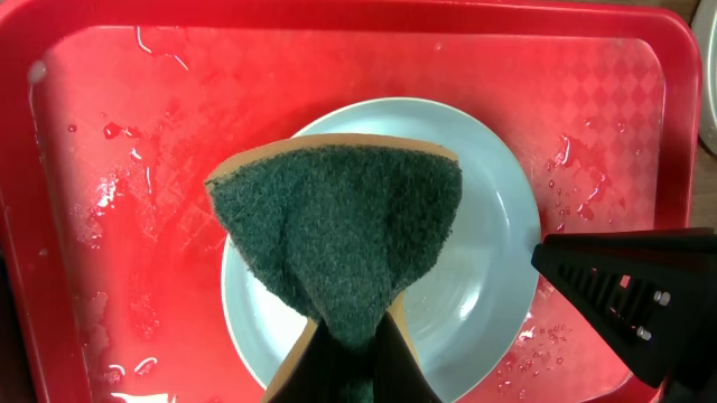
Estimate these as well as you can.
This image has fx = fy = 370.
[request] Tell me if the point at (605, 382) is nearer to the camera than 40cm.
[reply] Yes.
[request] Checking: how far is the point at (506, 133) from my camera right now? Report lengths in cm. Just the number.
[reply] 23
[request] How much distance lies between the point at (506, 133) and the point at (167, 187), point to point? Report lengths in cm. Just the number.
[reply] 20
